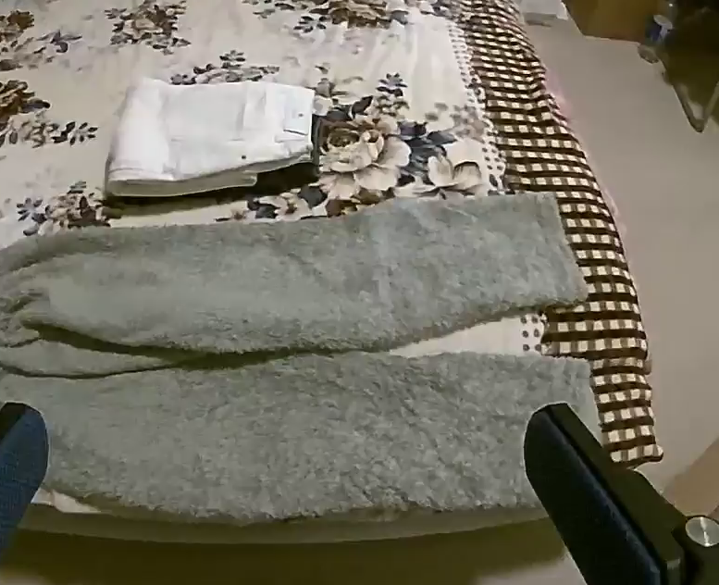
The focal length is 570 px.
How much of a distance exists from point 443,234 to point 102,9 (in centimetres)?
104.8

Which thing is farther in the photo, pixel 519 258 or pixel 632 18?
pixel 632 18

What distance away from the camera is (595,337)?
85.5 centimetres

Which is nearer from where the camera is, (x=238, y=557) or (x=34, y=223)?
(x=34, y=223)

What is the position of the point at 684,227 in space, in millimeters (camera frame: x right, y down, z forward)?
(1059, -186, 1604)

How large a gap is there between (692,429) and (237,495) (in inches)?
46.44

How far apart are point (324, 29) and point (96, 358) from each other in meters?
0.874

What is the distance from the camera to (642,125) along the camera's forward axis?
1.830 m

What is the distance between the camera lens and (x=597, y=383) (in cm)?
83.3

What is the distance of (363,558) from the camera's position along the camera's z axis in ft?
3.658

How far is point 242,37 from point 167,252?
597 millimetres

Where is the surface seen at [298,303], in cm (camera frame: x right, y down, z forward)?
(-8.9, 1.6, 82.5)

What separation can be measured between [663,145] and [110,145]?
1.802 m

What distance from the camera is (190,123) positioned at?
91.8 cm

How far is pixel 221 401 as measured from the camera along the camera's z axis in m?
0.775

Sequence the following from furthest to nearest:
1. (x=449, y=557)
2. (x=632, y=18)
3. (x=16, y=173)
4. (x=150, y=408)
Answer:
(x=632, y=18)
(x=449, y=557)
(x=16, y=173)
(x=150, y=408)

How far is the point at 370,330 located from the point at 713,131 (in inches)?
73.88

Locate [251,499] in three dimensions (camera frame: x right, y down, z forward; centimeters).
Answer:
(-13.9, 28.1, 71.7)

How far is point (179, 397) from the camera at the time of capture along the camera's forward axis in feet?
2.526

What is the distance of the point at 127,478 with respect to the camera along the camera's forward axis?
0.706 metres

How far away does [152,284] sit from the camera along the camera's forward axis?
821 mm

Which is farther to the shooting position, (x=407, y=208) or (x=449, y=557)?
(x=449, y=557)

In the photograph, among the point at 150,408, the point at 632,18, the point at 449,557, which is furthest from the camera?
the point at 632,18
